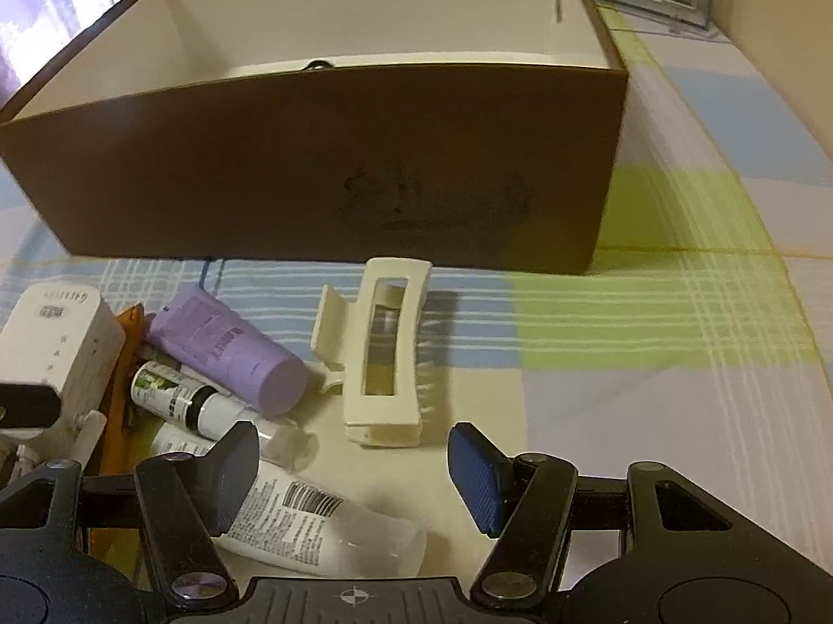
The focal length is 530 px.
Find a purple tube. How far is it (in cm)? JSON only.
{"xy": [196, 330], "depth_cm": 25.2}
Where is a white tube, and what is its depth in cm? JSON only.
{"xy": [290, 524], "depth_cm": 19.0}
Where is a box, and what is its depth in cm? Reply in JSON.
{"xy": [458, 132], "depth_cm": 20.4}
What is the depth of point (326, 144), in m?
0.222
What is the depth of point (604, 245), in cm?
26.7
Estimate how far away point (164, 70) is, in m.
0.424
